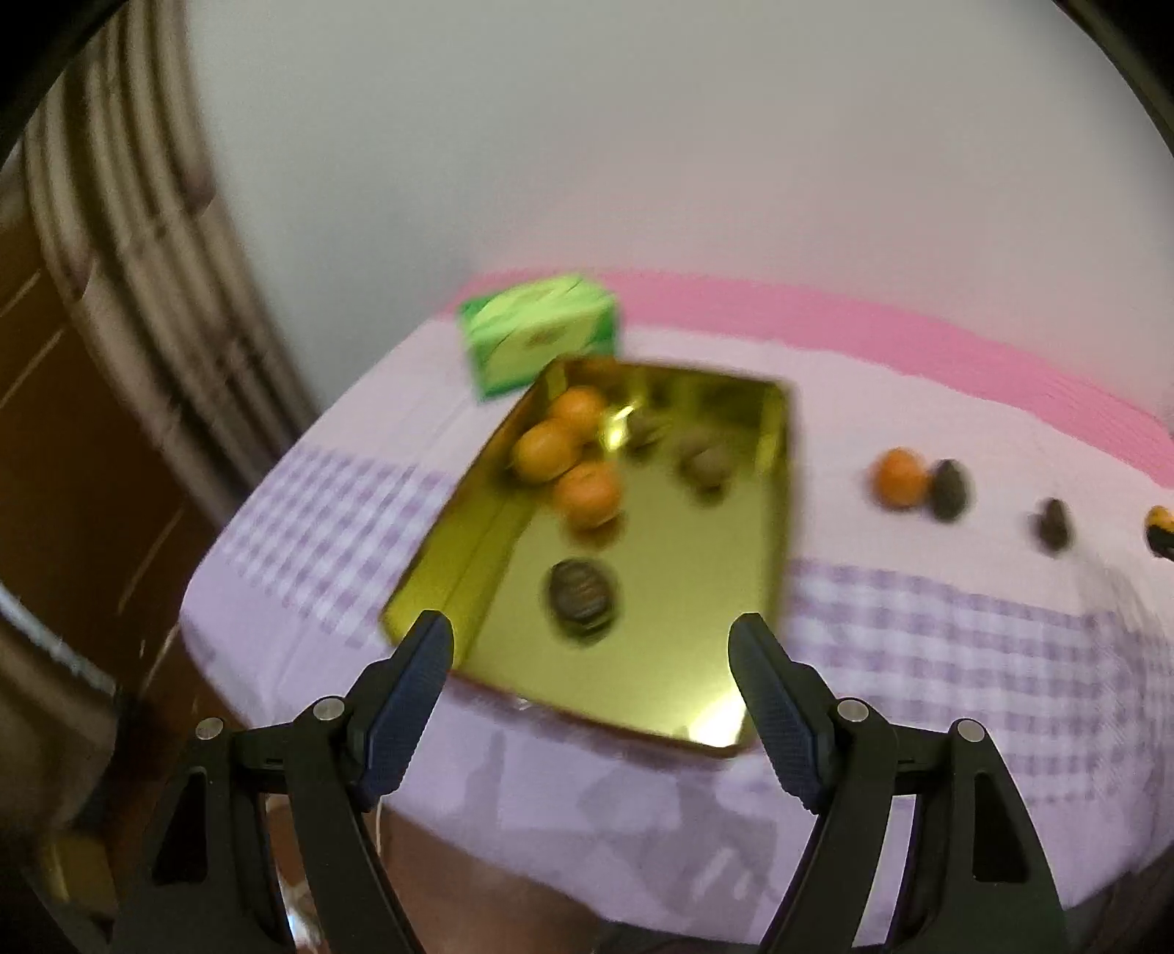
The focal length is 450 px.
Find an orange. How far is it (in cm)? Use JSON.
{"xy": [544, 452], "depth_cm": 28.6}
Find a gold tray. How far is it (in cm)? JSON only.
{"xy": [695, 561], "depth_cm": 25.1}
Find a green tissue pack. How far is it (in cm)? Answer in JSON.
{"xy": [515, 329], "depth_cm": 34.7}
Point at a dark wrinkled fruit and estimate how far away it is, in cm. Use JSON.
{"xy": [947, 485], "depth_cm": 23.0}
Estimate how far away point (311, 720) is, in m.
0.065
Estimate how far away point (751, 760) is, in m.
0.173
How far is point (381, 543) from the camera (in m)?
0.283
